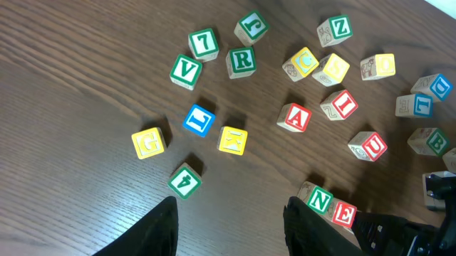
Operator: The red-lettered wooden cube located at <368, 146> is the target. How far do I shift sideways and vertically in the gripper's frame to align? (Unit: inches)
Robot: You'd move 7.3 in to the right and 3.4 in down.
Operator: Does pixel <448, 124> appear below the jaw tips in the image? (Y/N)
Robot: N.
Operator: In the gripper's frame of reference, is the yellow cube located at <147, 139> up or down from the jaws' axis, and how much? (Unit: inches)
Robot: The up/down offset of the yellow cube located at <147, 139> from the tool axis, in the gripper's frame, is 2.2 in down.
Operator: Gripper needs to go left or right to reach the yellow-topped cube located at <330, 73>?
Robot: That's right.
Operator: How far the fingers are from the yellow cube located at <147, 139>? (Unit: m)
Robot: The gap is 0.193 m.
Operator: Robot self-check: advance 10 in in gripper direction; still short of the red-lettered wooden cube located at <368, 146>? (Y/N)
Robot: N
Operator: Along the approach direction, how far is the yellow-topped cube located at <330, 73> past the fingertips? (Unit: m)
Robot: The yellow-topped cube located at <330, 73>: 0.231 m.
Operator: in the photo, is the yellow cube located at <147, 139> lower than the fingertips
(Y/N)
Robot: N.
